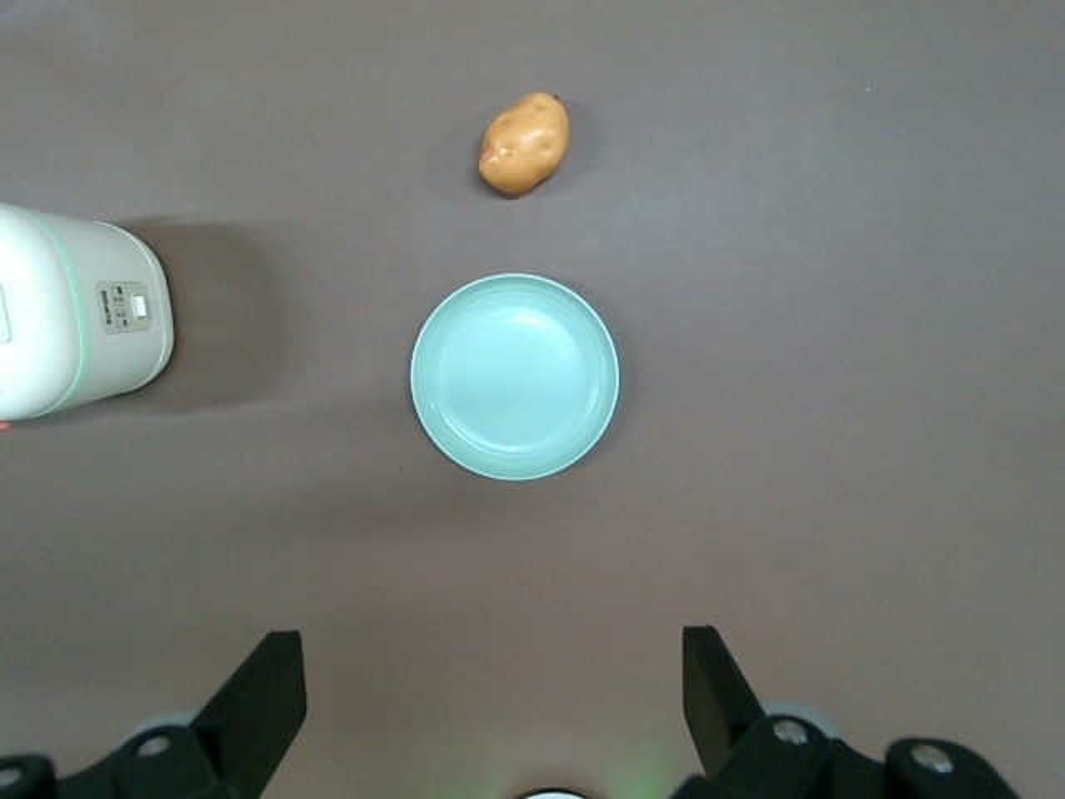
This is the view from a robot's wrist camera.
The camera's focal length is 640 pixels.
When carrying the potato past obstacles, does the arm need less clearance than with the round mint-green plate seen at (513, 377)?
yes
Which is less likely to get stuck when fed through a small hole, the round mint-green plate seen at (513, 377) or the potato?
the potato
